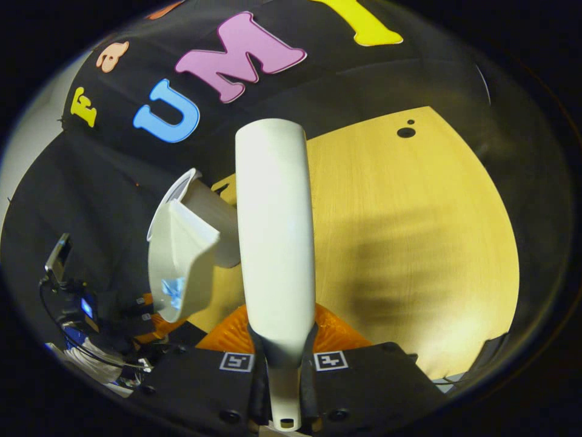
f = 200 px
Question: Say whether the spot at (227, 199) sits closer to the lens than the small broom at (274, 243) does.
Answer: no

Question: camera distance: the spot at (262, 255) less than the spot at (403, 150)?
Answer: yes

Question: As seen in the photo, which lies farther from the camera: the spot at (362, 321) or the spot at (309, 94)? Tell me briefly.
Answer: The spot at (309, 94) is farther.

